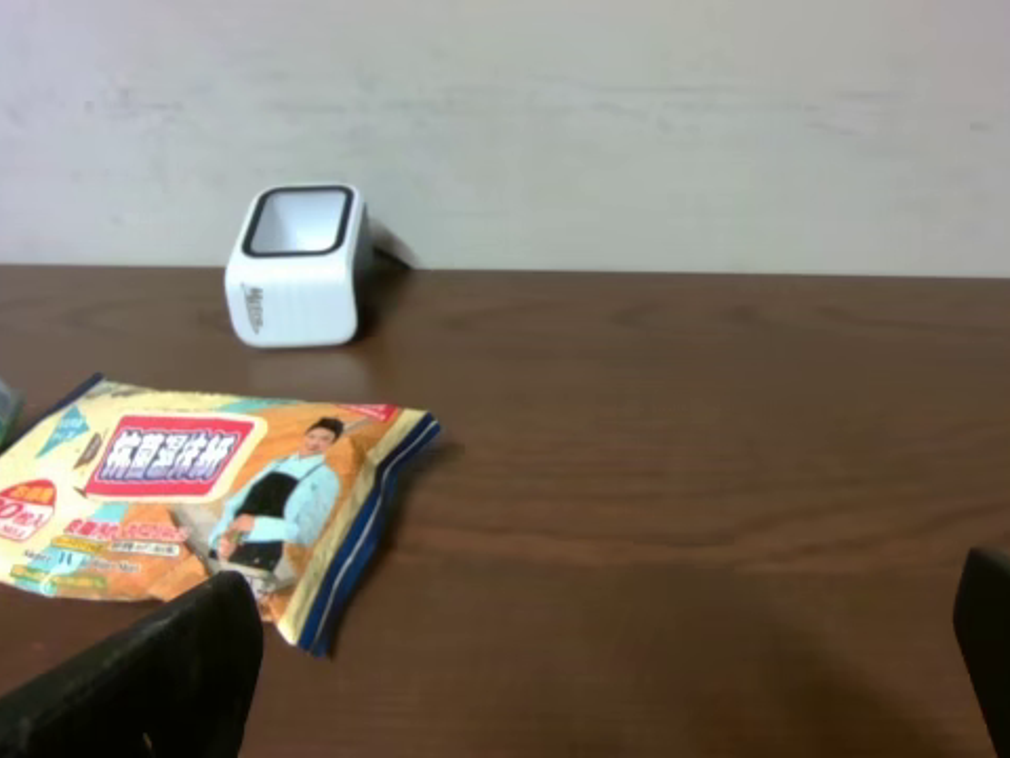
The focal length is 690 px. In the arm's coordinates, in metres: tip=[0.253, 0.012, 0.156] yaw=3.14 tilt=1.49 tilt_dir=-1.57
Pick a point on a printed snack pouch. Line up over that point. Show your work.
Printed snack pouch: at (163, 487)
Where the gripper would land: below the image
Error right in the image ≈ -0.198 m
Error up in the image ≈ 0.177 m
Image right, in the arm's axes = (cos(yaw), sin(yaw)) = (cos(3.14), sin(3.14)) = (-1.000, 0.002)
Image up, in the arm's axes = (-sin(yaw), cos(yaw)) = (-0.002, -1.000)
Move = error right × image right + error up × image up = -0.198 × (-1.000, 0.002) + 0.177 × (-0.002, -1.000) = (0.198, -0.177) m
Target = tip + move = (0.253, 0.012) + (0.198, -0.177) = (0.451, -0.165) m
Length of the move = √(0.198² + (-0.177)²) = 0.266 m
Lined up already (within 0.02 m)? 0.266 ≥ 0.02, so no
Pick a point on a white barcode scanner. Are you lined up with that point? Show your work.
White barcode scanner: at (301, 260)
Where the gripper would land: below the image
Error right in the image ≈ -0.205 m
Error up in the image ≈ 0.381 m
Image right, in the arm's axes = (cos(yaw), sin(yaw)) = (cos(3.14), sin(3.14)) = (-1.000, 0.002)
Image up, in the arm's axes = (-sin(yaw), cos(yaw)) = (-0.002, -1.000)
Move = error right × image right + error up × image up = -0.205 × (-1.000, 0.002) + 0.381 × (-0.002, -1.000) = (0.204, -0.381) m
Target = tip + move = (0.253, 0.012) + (0.204, -0.381) = (0.457, -0.369) m
Length of the move = √(0.204² + (-0.381)²) = 0.432 m
Lined up (within 0.02 m)? 0.432 ≥ 0.02, so no
